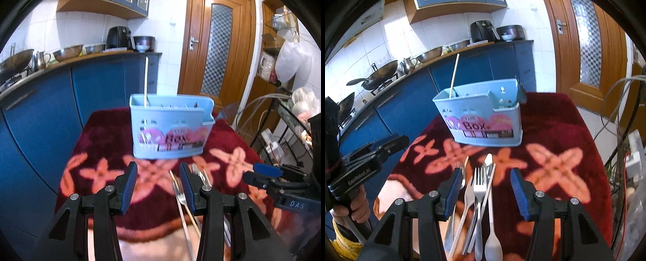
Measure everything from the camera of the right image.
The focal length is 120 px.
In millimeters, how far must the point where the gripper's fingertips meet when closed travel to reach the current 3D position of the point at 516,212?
106

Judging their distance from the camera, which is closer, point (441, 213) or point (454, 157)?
point (441, 213)

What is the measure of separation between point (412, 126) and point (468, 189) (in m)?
0.632

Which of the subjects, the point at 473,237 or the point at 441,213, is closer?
the point at 441,213

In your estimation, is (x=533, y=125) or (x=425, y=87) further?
(x=425, y=87)

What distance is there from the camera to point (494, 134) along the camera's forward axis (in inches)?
10.99

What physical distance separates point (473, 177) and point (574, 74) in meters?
1.501

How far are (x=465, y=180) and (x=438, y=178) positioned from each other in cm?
6.9

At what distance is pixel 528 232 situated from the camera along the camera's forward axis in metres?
0.141

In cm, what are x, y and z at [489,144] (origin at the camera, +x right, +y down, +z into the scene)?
(0.8, 1.2, 30.8)

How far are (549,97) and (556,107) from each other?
3.26 inches

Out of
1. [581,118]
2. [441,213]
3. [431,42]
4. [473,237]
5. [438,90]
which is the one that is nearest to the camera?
[441,213]

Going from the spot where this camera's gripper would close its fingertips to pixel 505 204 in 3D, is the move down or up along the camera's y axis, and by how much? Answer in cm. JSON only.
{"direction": "down", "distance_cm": 7.4}

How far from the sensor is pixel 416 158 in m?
0.325

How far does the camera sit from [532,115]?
35.8 centimetres

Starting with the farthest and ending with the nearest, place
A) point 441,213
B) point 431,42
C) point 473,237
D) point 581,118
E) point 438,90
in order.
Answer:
point 431,42
point 438,90
point 581,118
point 473,237
point 441,213

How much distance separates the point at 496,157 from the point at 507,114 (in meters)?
0.097

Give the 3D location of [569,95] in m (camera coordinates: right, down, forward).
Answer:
(1.036, -0.538, 1.188)

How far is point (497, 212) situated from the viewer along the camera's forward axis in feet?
0.590

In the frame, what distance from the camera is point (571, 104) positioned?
0.356 metres

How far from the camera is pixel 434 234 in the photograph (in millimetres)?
44

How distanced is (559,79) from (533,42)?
555mm

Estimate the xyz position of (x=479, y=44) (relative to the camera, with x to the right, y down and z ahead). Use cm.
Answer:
(-4.8, -72.0, 72.4)

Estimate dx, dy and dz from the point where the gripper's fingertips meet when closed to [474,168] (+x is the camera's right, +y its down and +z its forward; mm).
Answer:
(-26, 25, 129)

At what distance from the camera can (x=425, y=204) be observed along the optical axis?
64 mm

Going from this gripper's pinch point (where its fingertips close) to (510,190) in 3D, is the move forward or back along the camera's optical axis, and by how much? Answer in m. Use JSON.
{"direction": "forward", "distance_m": 0.075}

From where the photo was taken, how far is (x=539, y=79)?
138.3 cm
